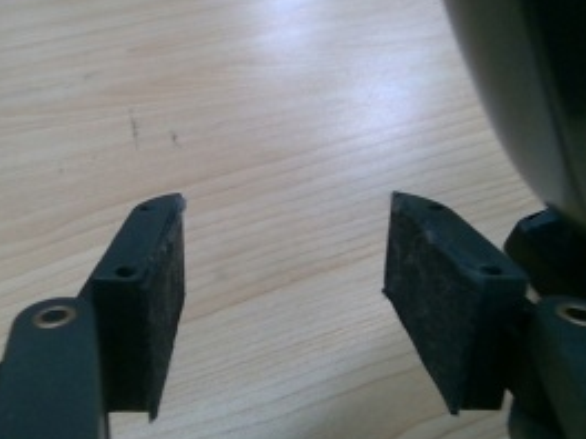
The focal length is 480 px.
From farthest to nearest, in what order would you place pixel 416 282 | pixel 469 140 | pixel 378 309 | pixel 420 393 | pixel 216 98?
pixel 216 98
pixel 469 140
pixel 378 309
pixel 420 393
pixel 416 282

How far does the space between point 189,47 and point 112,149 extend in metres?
0.121

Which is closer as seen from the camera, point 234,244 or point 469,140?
point 234,244

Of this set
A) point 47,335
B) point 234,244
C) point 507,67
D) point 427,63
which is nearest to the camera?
point 47,335

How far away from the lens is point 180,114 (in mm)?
280

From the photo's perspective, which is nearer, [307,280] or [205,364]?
[205,364]

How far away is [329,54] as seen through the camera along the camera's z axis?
1.086ft

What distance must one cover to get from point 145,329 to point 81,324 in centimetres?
1.2

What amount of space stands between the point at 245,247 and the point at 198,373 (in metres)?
0.061

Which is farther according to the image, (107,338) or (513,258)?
(513,258)

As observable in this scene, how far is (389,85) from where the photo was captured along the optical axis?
0.997 feet

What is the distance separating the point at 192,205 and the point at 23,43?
235 mm

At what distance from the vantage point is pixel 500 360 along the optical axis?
0.262ft

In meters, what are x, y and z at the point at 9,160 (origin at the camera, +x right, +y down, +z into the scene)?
(-0.156, -0.032, 0.249)

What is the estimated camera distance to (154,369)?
3.12 inches

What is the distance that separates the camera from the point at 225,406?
0.163m

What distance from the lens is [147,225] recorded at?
0.090m

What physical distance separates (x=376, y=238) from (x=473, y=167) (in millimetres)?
72

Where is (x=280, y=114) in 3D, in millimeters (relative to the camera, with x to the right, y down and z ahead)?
(-8, -62, 281)

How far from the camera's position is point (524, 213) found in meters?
0.228

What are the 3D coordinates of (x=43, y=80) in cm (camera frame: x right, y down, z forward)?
(-17.0, -9.5, 30.8)

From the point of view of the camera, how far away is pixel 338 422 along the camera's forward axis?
6.35 inches

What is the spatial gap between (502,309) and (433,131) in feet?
0.684
